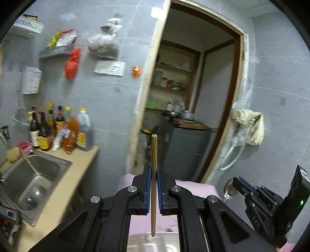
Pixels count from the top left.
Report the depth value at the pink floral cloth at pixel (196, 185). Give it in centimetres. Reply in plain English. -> In camera coordinates, the pink floral cloth at pixel (196, 185) has a depth of 58.9 cm.
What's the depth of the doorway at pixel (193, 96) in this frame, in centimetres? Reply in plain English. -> In this image, the depth of the doorway at pixel (193, 96) is roughly 185.8 cm.
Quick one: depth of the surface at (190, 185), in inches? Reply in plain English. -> From where the picture was taken, the surface at (190, 185) is about 22.8 in away.
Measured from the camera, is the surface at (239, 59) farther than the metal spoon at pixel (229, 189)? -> Yep
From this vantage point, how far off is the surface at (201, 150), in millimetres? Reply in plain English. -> Relative to the camera, the surface at (201, 150) sits at a depth of 1313 mm.
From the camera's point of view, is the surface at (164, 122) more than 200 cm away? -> Nope
